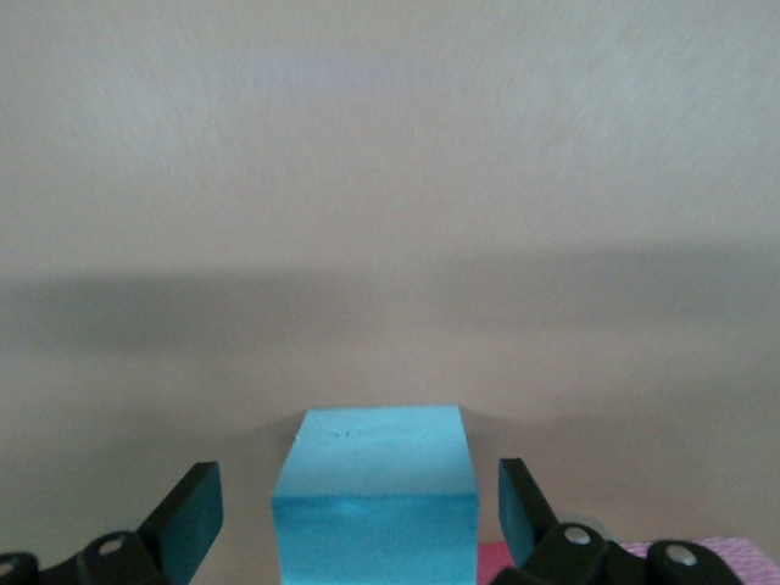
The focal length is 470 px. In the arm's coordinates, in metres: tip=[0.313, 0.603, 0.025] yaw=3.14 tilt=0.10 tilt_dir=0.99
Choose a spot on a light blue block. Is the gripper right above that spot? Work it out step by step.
Light blue block: at (373, 486)
Going straight down, the gripper lands at: (361, 466)
Error right in the picture ≈ 0.006 m
Error up in the picture ≈ 0.010 m, after correcting for the viewing angle (in raw pixels, the point is below the landing spot)
Picture right, in the arm's axes = (cos(yaw), sin(yaw)) = (cos(3.14), sin(3.14)) = (-1.000, 0.002)
Picture up, in the arm's axes = (-sin(yaw), cos(yaw)) = (-0.002, -1.000)
Move = error right * picture right + error up * picture up = 0.006 * (-1.000, 0.002) + 0.010 * (-0.002, -1.000) = (-0.006, -0.010) m
Target = tip + move = (0.313, 0.603) + (-0.006, -0.010) = (0.307, 0.593) m
Distance to move = sqrt((-0.006)^2 + (-0.010)^2) = 0.012 m
Lined up (within 0.02 m)? 0.012 < 0.02, so yes
